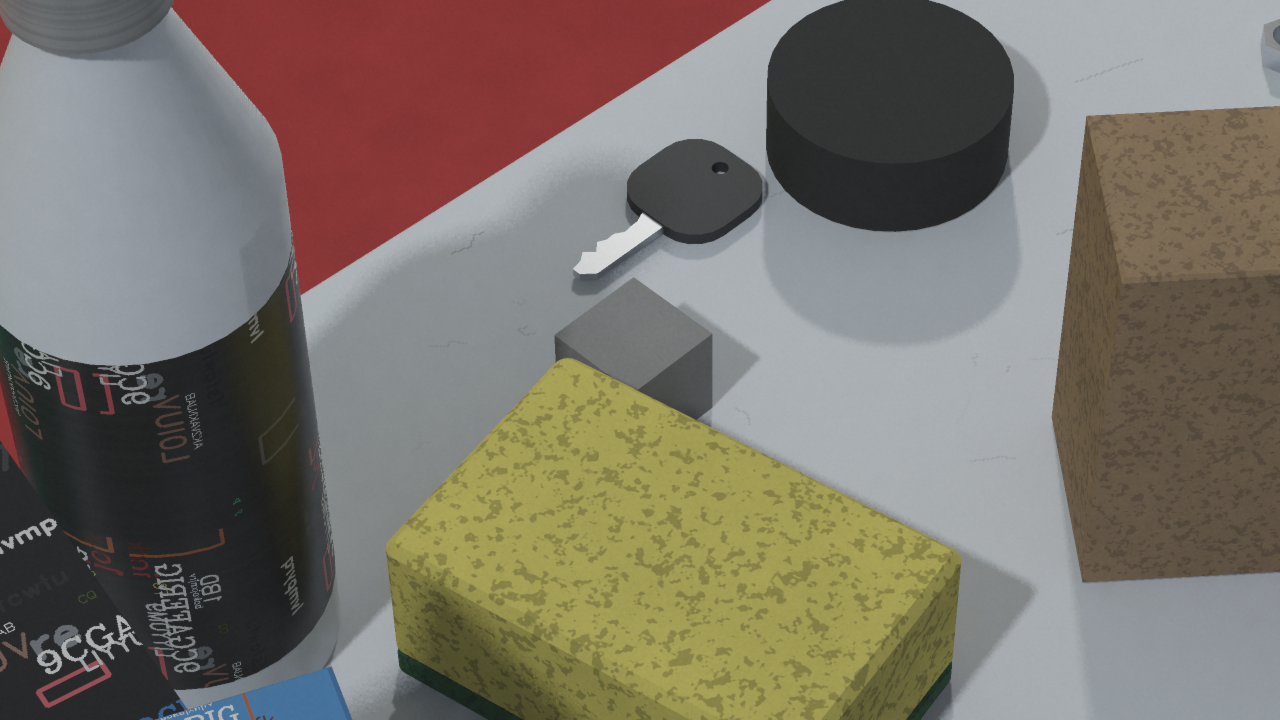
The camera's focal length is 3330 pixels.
The depth of the sponge at x=661, y=576 is 25.4 inches.
The distance between the lens and the cap at x=888, y=113 is 29.9 inches.
A string stretched from the sponge at x=661, y=576 to the cap at x=888, y=113 would measure 6.2 inches.
